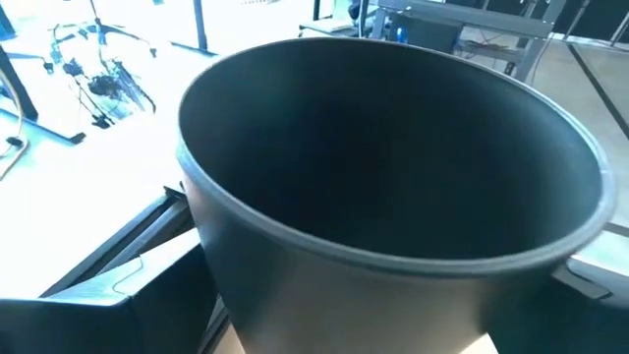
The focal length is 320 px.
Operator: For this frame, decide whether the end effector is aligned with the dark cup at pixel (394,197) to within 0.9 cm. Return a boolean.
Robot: false
